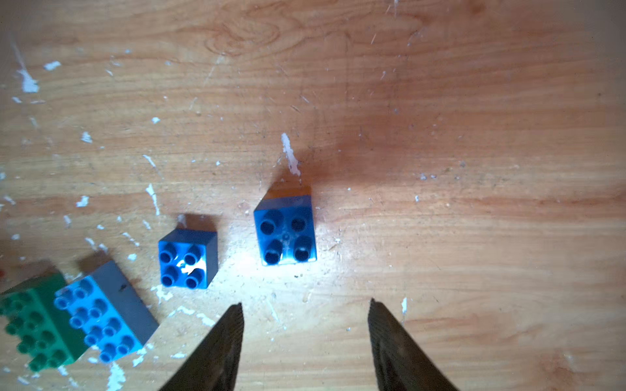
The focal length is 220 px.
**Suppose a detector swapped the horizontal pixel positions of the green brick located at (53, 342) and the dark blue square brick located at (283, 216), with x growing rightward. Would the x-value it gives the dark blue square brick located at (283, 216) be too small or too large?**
too small

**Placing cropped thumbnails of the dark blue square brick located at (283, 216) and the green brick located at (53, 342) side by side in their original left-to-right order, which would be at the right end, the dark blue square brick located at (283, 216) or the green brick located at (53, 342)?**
the dark blue square brick

